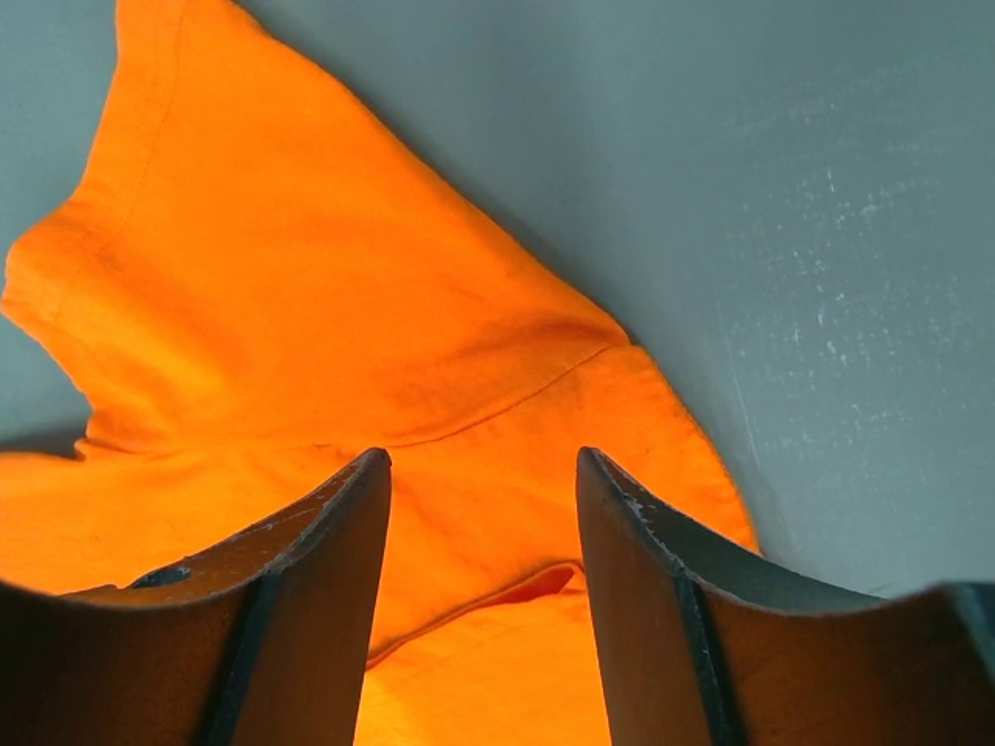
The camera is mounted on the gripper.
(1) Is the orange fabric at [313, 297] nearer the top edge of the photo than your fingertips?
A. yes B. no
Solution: A.
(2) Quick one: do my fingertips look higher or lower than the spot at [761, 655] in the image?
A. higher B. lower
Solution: A.
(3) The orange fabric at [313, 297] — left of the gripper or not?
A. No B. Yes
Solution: B.
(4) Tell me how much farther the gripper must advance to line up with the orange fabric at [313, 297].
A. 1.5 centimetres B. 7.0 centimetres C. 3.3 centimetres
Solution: B.
